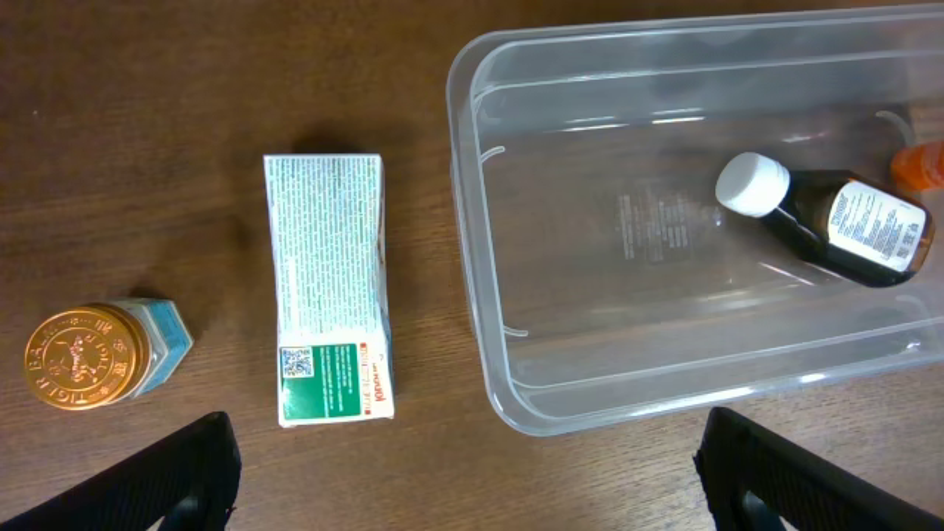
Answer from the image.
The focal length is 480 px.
If the wrist camera were remounted upside down, on which side of the gold-lidded jar would the gripper show up in its photos, right or left?
Answer: left
If you counted objects on each side of the photo's vertical midline, which side's count, right or left, would leave out the gold-lidded jar?
Answer: right
